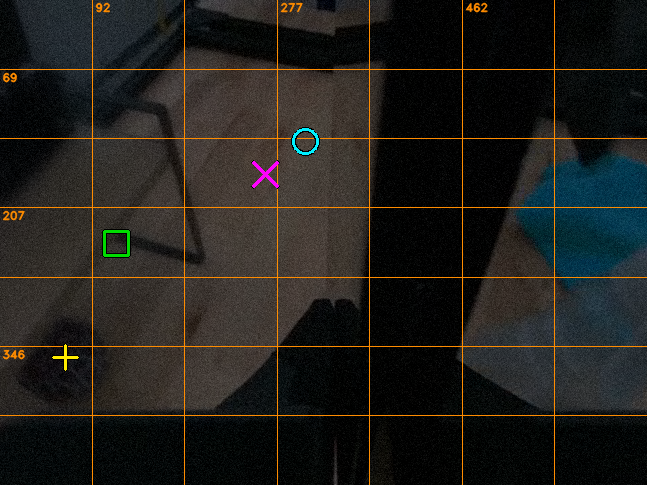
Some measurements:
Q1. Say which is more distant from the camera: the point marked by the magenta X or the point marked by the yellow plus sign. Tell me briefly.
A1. The point marked by the magenta X is the more distant one.

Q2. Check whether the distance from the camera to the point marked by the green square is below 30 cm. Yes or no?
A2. no

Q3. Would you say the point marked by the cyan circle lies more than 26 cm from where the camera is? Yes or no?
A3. yes

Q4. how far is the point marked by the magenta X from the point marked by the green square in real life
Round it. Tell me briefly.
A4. Best guess: 19 cm.

